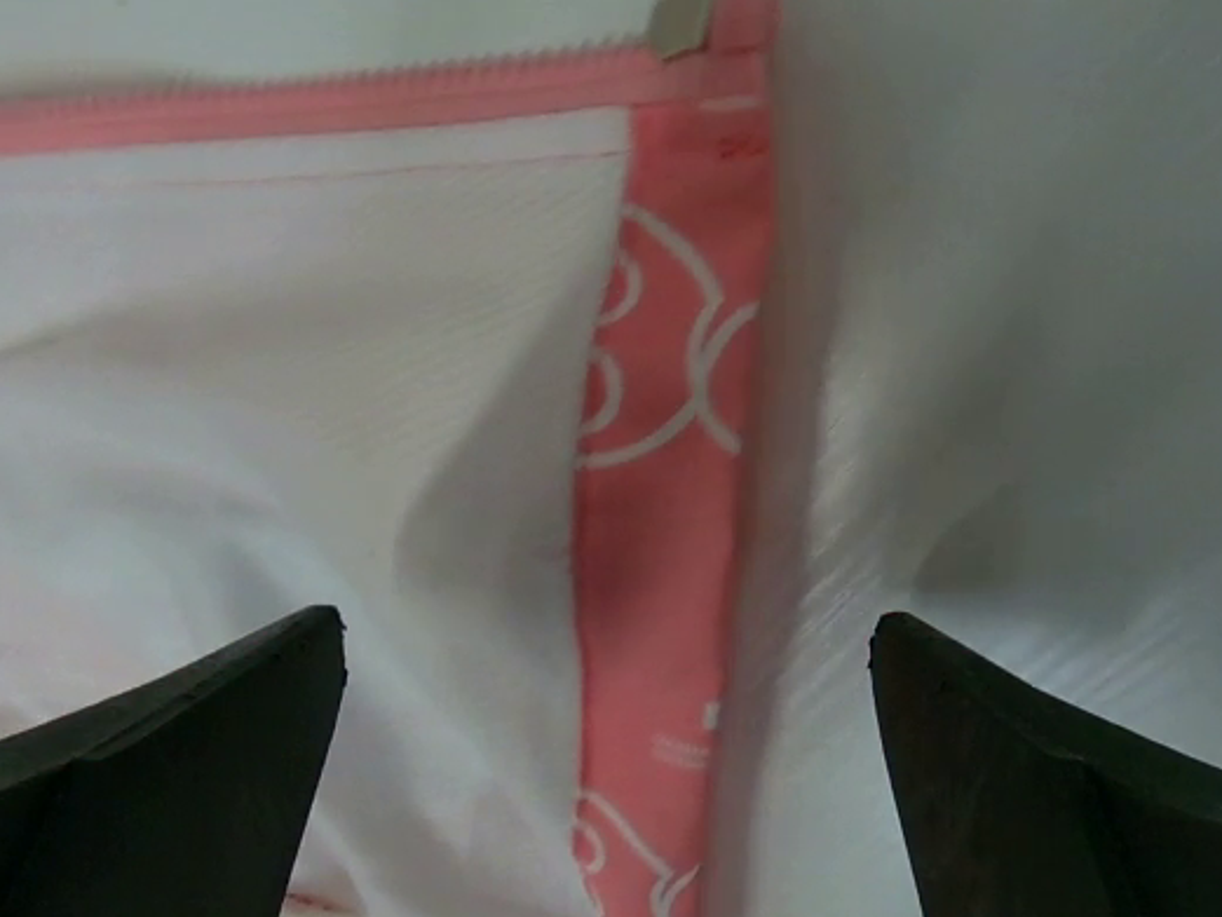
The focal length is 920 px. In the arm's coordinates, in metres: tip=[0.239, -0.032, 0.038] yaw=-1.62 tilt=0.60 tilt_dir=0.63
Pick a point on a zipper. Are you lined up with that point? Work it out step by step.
Zipper: pixel (704, 43)
Spot straight below the gripper: (629, 602)
Offset right in the image ≈ 0.006 m
Offset up in the image ≈ 0.085 m
Image right, in the arm's axes = (cos(yaw), sin(yaw)) = (cos(-1.62), sin(-1.62)) = (-0.049, -0.999)
Image up, in the arm's axes = (-sin(yaw), cos(yaw)) = (0.999, -0.049)
Move = offset right * image right + offset up * image up = 0.006 * (-0.049, -0.999) + 0.085 * (0.999, -0.049) = (0.085, -0.010) m
Goal = tip + move = (0.239, -0.032) + (0.085, -0.010) = (0.324, -0.042) m
Distance to move = sqrt(0.085^2 + (-0.010)^2) = 0.086 m
Lined up (within 0.02 m)? 0.086 >= 0.02, so no
